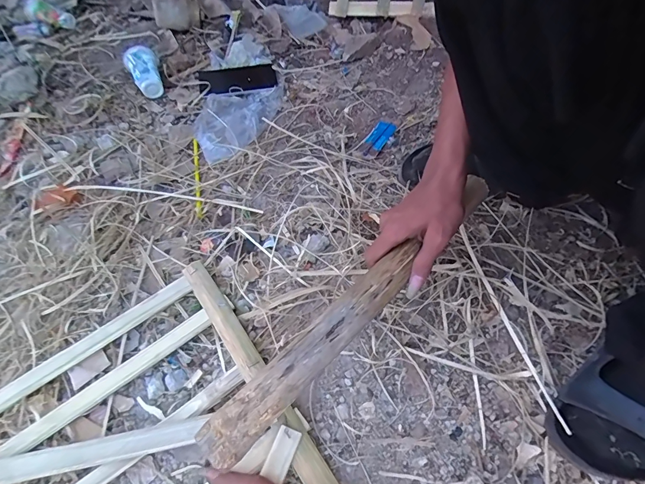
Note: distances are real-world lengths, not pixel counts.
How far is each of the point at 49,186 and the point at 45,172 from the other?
1.74 inches

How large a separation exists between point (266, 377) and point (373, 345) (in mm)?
162

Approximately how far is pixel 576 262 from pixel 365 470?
0.373 m

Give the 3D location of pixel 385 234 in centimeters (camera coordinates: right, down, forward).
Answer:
(7.0, -0.8, 39.4)

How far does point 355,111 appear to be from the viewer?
691mm

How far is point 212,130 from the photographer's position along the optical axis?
664mm

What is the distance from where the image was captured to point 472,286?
0.461 metres

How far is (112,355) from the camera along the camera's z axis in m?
0.447

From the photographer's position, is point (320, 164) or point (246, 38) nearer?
point (320, 164)

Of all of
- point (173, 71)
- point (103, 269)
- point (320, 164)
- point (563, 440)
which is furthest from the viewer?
point (173, 71)

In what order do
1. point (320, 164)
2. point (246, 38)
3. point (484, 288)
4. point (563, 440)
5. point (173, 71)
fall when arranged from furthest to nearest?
point (246, 38) > point (173, 71) > point (320, 164) > point (484, 288) > point (563, 440)

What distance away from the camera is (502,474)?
1.160 ft

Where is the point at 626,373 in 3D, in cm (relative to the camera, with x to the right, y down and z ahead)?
(30.2, 13.1, 35.4)

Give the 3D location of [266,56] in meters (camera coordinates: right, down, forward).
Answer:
(-0.127, -0.421, 0.812)

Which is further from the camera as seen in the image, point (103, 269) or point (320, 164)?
point (320, 164)

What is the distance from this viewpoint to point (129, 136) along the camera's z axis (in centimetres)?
68.0

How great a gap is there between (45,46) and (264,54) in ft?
1.731

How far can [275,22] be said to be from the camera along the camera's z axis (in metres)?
0.896

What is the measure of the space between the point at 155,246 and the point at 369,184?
346 millimetres

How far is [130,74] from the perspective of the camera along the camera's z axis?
30.83 inches

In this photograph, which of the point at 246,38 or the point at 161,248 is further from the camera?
the point at 246,38

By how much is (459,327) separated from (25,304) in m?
0.574

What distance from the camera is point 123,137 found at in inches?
26.51
